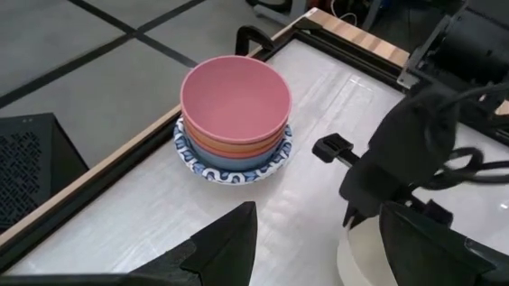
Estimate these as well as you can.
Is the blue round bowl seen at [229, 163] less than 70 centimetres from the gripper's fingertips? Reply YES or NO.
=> YES
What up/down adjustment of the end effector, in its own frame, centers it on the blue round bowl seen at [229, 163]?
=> down: 8.8 centimetres
